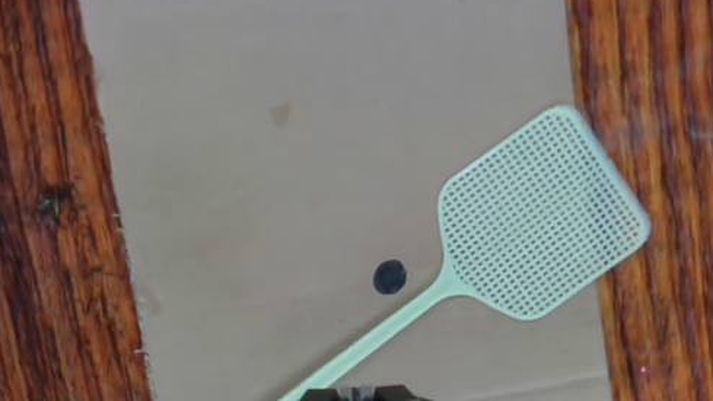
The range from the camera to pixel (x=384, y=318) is 409 mm.
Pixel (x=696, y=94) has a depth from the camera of 432 mm.
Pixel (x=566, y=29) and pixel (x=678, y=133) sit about 102 mm from each other.
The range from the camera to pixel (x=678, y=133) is 431 mm.
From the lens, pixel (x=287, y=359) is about 405 mm away.
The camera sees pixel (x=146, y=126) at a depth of 398 mm.
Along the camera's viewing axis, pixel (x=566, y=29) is 414 mm out.
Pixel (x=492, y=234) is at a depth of 415 mm.
